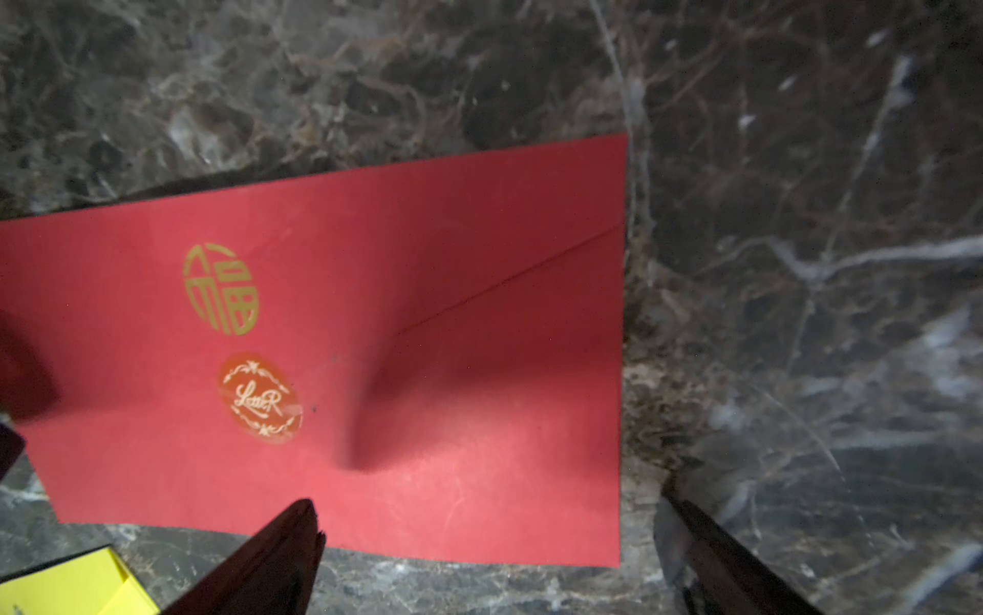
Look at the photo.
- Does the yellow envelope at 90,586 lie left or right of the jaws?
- Pretty sure it's left.
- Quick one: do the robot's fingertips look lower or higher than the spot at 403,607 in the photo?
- In the photo, the robot's fingertips appear higher than the spot at 403,607.
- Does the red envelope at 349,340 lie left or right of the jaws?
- Pretty sure it's left.
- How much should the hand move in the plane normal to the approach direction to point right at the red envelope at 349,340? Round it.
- In the gripper frame, pointing the fingers straight at the red envelope at 349,340 calls for a shift of 4 cm left and 4 cm up.
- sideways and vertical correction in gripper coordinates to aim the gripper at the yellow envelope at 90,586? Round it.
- Move the gripper 18 cm left and 8 cm down.
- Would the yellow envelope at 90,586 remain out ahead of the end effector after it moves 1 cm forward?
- yes
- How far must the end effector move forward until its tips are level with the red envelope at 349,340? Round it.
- I'd say 2 cm.
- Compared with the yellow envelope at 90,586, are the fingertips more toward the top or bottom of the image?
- The fingertips are closer to the top edge than the yellow envelope at 90,586.
